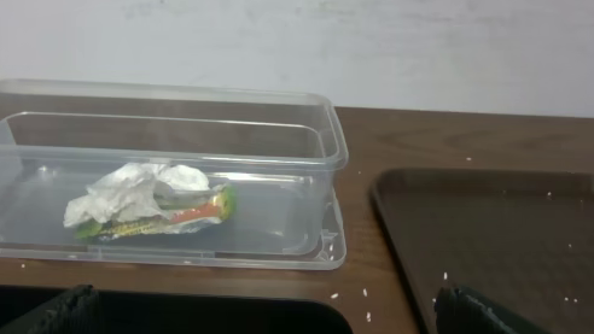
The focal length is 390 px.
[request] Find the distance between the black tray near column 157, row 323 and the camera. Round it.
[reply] about 25 centimeters
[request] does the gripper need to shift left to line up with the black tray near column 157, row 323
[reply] yes
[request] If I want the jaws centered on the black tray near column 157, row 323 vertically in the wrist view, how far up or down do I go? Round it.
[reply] down: 13 centimeters
